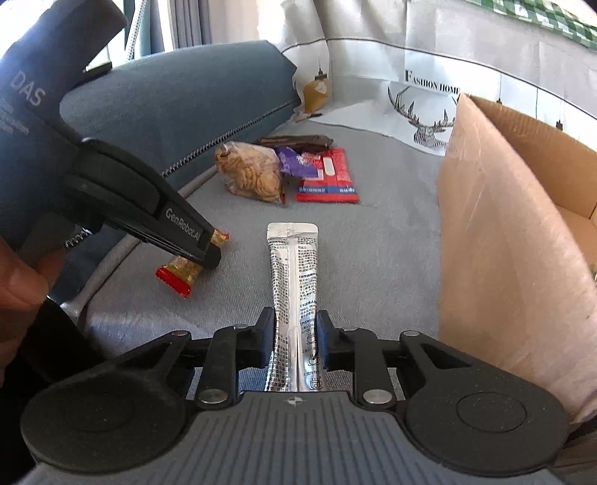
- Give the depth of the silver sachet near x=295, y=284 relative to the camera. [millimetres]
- That's 167 millimetres.
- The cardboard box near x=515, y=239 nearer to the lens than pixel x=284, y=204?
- yes
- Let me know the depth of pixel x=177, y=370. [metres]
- I'd say 0.071 metres.
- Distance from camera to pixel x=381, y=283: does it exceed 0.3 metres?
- no
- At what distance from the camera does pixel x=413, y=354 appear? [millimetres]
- 75 millimetres.
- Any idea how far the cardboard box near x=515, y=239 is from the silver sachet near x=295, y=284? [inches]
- My estimate is 4.8 inches.
